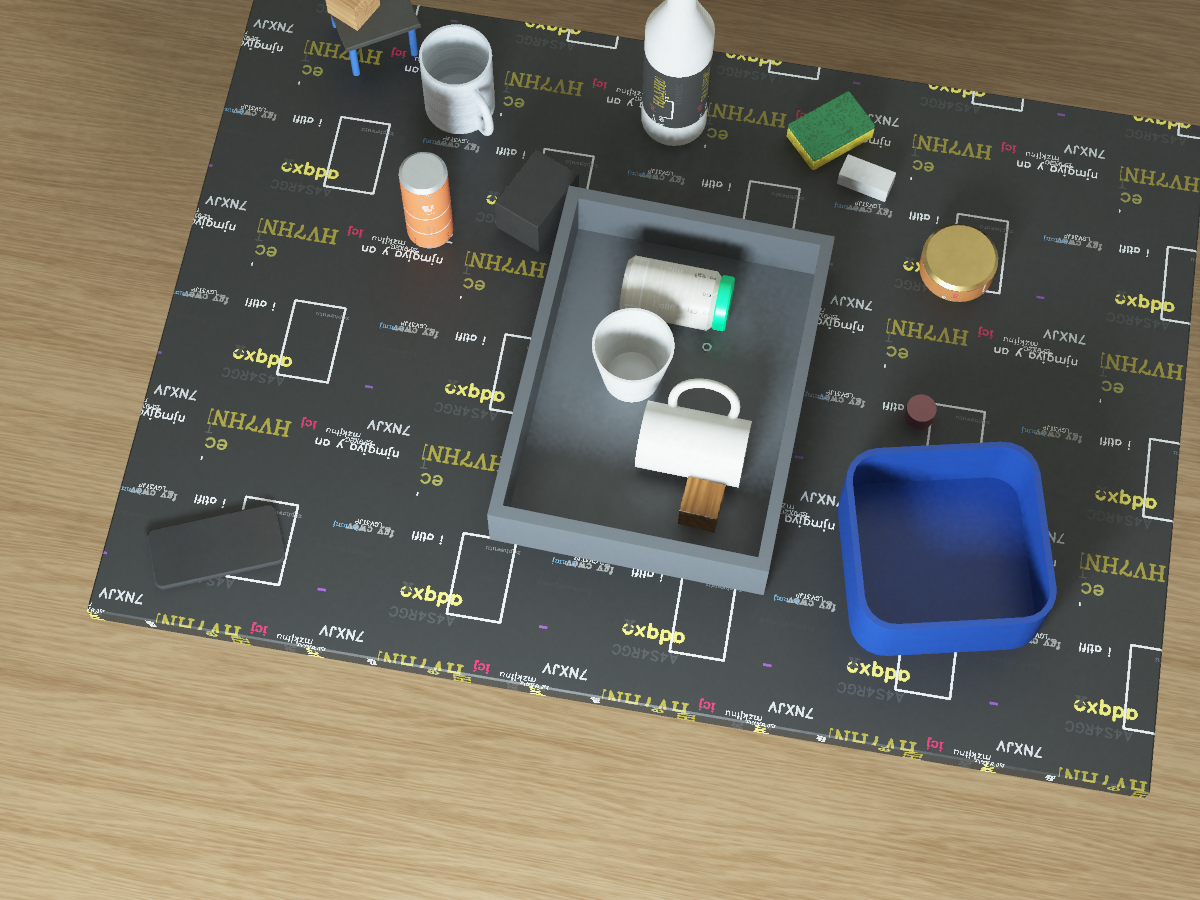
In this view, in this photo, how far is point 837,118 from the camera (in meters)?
2.662

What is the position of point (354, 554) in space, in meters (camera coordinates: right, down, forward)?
(-0.264, 0.112, 2.486)

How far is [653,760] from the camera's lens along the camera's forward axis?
3160mm

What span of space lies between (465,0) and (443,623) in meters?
1.464

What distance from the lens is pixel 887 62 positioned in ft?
11.753

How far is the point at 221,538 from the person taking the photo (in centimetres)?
248.3

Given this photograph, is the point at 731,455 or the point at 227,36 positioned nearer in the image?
the point at 731,455

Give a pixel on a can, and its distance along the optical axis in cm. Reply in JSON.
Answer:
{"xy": [426, 199], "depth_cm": 251.5}

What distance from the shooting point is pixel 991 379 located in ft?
8.427

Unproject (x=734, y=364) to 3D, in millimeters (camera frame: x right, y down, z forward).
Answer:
(149, -95, 2570)

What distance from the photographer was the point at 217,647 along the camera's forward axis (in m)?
3.217

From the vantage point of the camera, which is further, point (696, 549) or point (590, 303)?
point (590, 303)

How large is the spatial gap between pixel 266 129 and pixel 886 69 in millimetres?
1239

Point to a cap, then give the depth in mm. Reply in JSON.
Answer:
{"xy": [920, 412], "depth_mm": 2527}

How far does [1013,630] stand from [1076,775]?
166mm

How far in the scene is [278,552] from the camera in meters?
2.477

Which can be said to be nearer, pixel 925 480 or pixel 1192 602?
pixel 925 480

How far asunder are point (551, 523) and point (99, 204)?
1.346 meters

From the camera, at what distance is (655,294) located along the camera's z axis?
2533 millimetres
